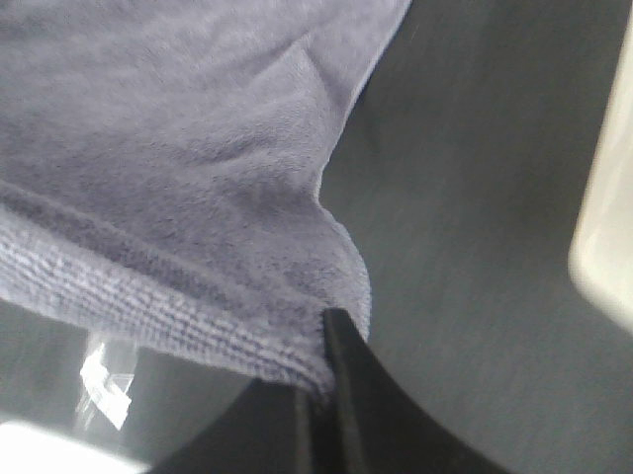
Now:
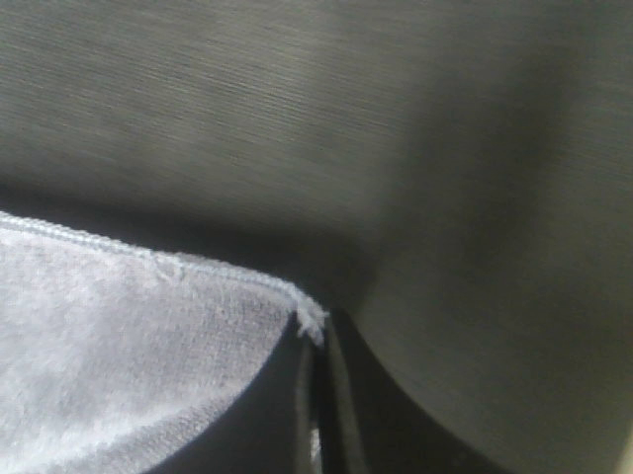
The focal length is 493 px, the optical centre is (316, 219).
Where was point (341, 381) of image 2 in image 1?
on the gripper
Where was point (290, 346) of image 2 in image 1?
on the gripper
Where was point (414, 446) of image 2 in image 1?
on the gripper
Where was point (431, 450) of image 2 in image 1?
on the gripper
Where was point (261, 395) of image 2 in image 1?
on the gripper
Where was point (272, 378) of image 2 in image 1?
on the gripper
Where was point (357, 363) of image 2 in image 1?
on the gripper
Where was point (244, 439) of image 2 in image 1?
on the gripper
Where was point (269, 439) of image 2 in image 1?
on the gripper
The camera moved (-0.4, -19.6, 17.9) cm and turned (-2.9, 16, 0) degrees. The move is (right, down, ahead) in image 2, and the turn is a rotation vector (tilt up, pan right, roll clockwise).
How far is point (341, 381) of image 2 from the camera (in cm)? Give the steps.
Match in image 1: it moves with the camera, so can't triangulate
Estimated depth ≈ 8.6 cm
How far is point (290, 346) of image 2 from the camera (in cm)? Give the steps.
Match in image 1: it moves with the camera, so can't triangulate
Estimated depth ≈ 9.7 cm
